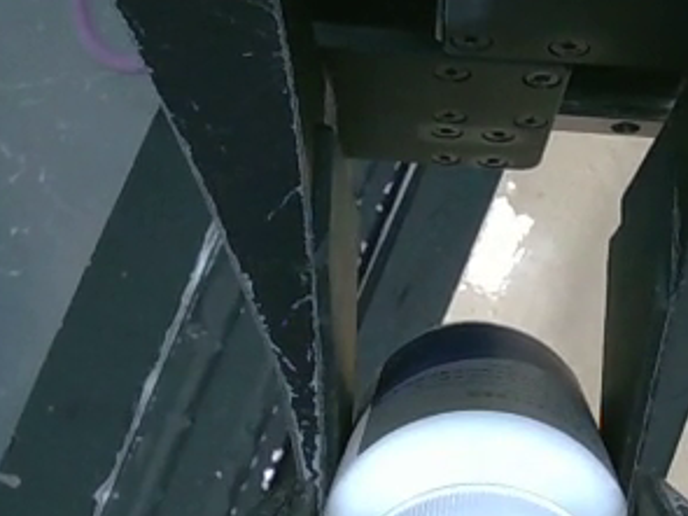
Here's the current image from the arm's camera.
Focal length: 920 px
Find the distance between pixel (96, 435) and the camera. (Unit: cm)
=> about 39.0 centimeters
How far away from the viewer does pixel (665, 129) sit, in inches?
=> about 5.9 inches
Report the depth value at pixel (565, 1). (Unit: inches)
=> about 5.1 inches
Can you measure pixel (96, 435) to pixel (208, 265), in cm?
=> about 8.4 centimeters
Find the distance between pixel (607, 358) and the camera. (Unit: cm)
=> about 17.2 centimeters
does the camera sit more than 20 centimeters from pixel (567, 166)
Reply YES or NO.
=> YES
